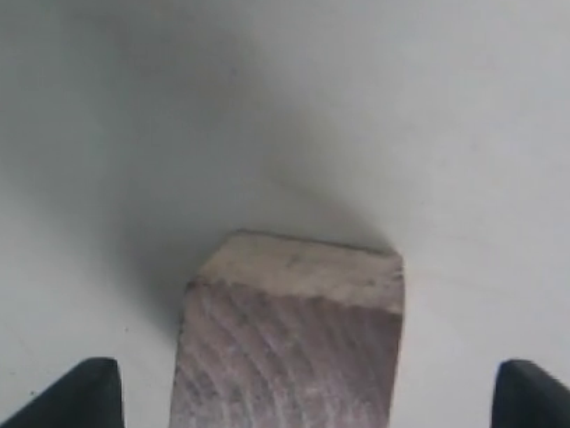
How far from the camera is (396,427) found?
16.6 cm

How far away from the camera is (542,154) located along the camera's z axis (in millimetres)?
147

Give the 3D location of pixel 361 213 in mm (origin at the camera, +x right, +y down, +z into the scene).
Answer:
(17, 0, 156)

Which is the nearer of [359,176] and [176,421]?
[176,421]

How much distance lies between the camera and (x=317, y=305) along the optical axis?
0.389 feet

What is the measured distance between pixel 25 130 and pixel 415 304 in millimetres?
99

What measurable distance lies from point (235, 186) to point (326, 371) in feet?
0.181

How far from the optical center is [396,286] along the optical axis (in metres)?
0.132

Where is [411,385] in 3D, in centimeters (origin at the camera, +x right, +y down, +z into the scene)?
(3.0, 4.1, 16.3)

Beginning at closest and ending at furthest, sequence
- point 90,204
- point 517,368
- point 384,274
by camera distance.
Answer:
point 517,368, point 384,274, point 90,204

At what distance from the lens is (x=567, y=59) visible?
14.2cm

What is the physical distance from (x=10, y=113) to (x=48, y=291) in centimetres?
4.3

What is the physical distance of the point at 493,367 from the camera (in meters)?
0.159

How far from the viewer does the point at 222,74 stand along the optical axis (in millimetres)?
154

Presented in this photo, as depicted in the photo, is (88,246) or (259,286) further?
(88,246)

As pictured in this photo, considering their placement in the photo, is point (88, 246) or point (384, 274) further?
point (88, 246)

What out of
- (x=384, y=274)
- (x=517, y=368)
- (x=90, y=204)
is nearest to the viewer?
(x=517, y=368)

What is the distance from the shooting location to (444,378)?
0.161m

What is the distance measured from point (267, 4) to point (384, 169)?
0.044 meters

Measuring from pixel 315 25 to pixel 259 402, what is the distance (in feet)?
0.259

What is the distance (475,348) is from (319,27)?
0.081 m

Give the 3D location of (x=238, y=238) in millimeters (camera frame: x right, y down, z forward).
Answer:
(-11, 6, 155)

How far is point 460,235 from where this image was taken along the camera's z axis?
0.153 m
